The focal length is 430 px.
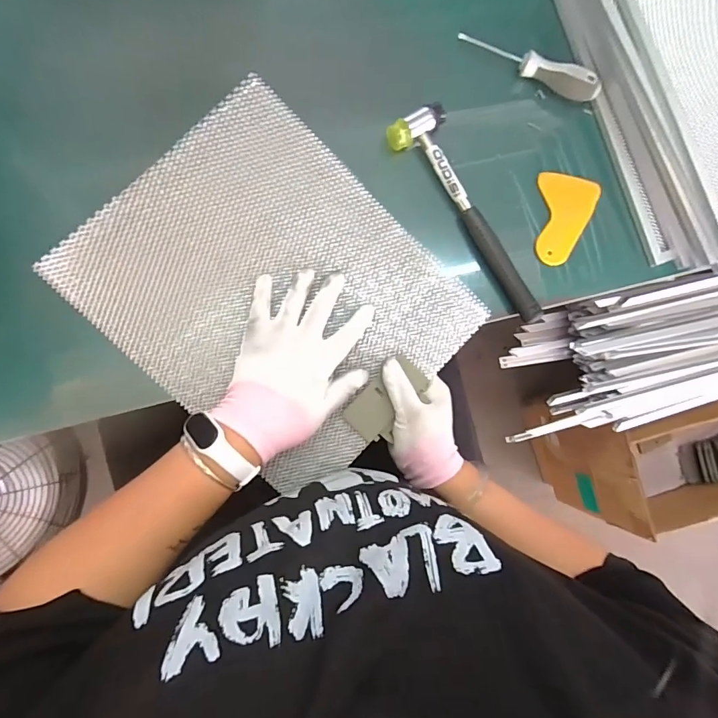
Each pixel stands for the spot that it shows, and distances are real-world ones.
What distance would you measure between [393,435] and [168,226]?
0.29 meters

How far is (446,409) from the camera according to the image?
433 mm

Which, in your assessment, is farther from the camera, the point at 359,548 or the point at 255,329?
the point at 255,329

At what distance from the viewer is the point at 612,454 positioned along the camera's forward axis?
767mm

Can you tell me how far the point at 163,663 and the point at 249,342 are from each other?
0.817 ft

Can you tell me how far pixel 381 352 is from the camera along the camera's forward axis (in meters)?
0.43

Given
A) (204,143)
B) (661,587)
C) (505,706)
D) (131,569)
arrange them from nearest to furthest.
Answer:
1. (505,706)
2. (131,569)
3. (661,587)
4. (204,143)

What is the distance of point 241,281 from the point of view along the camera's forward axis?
16.78 inches

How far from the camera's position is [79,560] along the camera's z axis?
1.033 ft

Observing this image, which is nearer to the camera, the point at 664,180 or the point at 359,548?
the point at 359,548

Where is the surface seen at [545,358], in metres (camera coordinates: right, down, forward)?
(0.290, -0.001, 0.671)

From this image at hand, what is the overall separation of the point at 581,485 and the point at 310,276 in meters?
0.78

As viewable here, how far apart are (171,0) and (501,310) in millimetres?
668

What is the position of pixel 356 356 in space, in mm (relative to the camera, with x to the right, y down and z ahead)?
(-3, -2, 431)

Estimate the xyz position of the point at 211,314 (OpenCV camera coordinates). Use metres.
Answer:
(-0.143, -0.043, 0.425)

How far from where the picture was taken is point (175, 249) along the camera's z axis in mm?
420

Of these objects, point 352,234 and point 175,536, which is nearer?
point 175,536

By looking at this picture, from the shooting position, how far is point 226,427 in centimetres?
35.2

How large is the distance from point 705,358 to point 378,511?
58.2 cm

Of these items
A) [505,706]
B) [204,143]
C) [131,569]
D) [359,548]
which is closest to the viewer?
[505,706]

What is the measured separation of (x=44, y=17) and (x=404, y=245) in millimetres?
639

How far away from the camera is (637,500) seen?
741 millimetres

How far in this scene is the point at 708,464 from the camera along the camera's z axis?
36.04 inches
